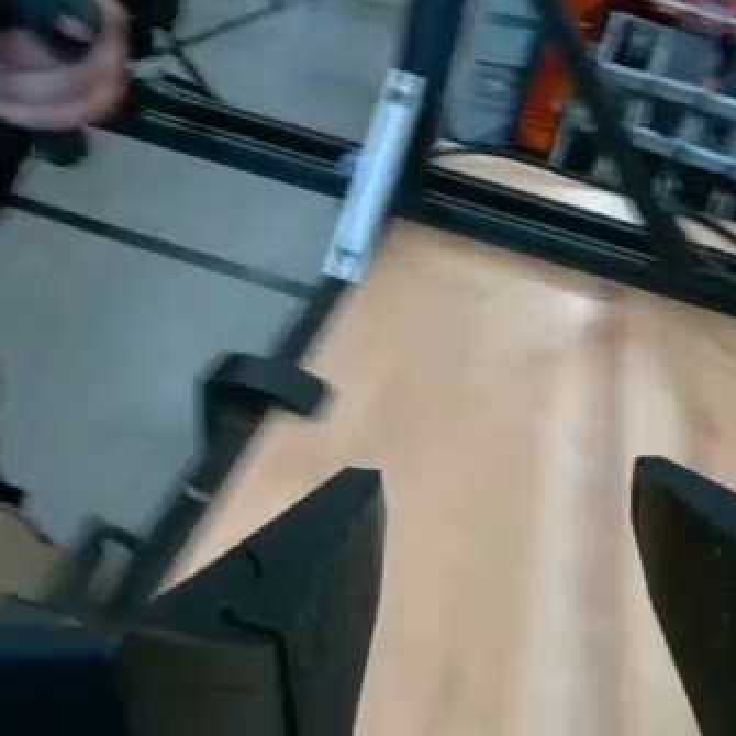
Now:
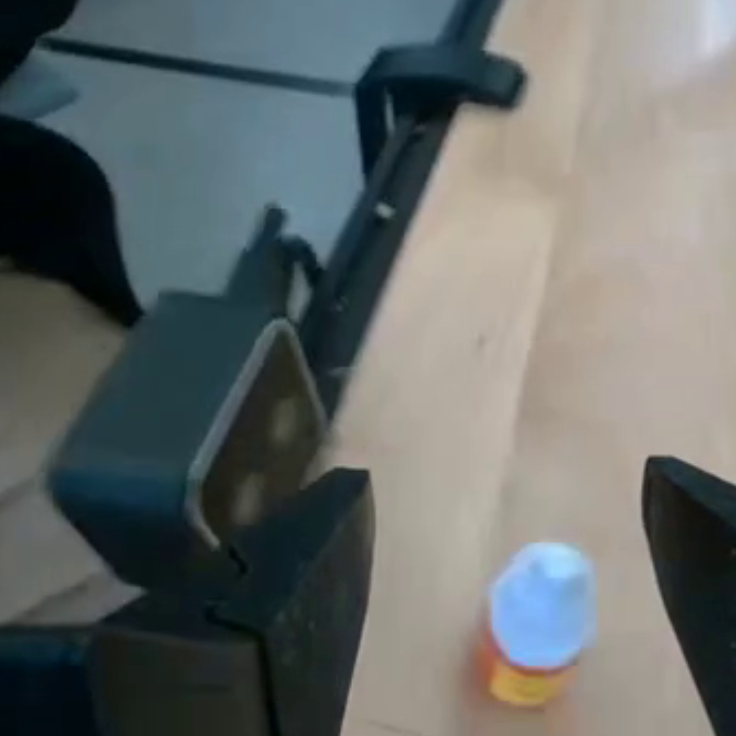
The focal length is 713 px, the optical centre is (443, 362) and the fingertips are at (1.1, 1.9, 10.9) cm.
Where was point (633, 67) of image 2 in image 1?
[417, 392]
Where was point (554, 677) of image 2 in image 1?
out of view
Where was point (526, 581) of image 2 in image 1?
out of view
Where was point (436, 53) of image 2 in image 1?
[265, 367]
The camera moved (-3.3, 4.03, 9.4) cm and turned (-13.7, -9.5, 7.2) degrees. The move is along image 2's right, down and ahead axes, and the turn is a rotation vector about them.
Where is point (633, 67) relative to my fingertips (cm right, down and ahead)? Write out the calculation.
In image 1: (417, 392)
Lens distortion: small
Without the rotation = (417, 392) rotated by (13.7, 9.5, -7.2) degrees = (530, 215)
Shift in y = 215 - 67 = 148 px
Pixels from centre = 215 - 362 = -147 px
Depth = (focal length * move down - pixels from centre * move ahead) / shift = (713 * 4.03 - (-147) * 9.4) / 148 = (2873.39 - (-1381.8)) / 148 = 4255.19 / 148 = 28.8 cm
Right of the camera = (x - centre x) * depth / focal length = (633 - 443) * 28.8 / 713 = 7.7 cm
Down from the camera = (y - centre y) * depth / focal length = (67 - 362) * 28.8 / 713 = -11.9 cm
Offset = (right, down, depth) - fingertips = (7.7, -11.9, 28.8) - (1.1, 1.9, 10.9) = (6.6, -13.8, 17.9) cm
Between the fingers? no
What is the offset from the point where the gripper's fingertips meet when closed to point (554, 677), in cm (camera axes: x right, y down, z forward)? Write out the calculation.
In image 1: out of view, so can't triangulate
Estimated depth ~ 12.3 cm
Right of the camera = (x - centre x) * depth / focal length = (554 - 443) * 12.3 / 713 = 1.9 cm
Down from the camera = (y - centre y) * depth / focal length = (677 - 362) * 12.3 / 713 = 5.4 cm
Offset = (right, down, depth) - fingertips = (1.9, 5.4, 12.3) - (1.1, 1.9, 10.9) = (0.8, 3.5, 1.4) cm
Between the fingers? no
